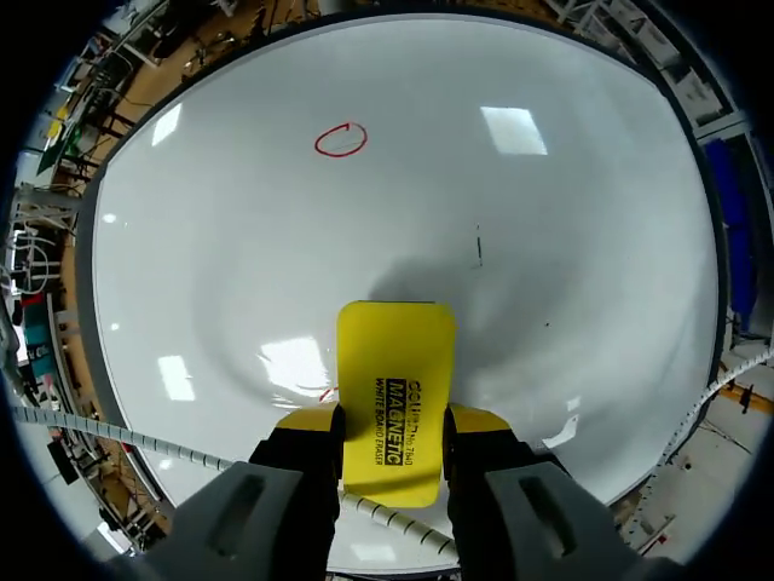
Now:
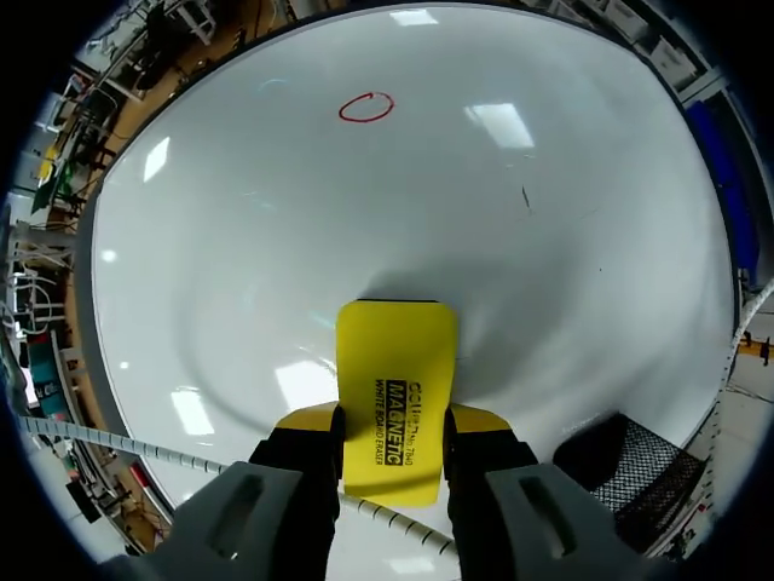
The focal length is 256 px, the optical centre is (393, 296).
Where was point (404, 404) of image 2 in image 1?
moved
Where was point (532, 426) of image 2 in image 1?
hidden
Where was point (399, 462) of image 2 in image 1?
moved
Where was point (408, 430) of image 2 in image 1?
moved
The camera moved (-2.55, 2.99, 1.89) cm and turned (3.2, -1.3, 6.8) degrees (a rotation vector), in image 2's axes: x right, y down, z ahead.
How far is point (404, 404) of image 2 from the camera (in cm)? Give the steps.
In image 1: it moved, so can't triangulate
Depth by eye ≈ 9.2 cm
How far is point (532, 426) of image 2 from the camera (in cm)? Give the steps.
In image 1: hidden, so can't triangulate
Depth by eye ≈ 12.4 cm
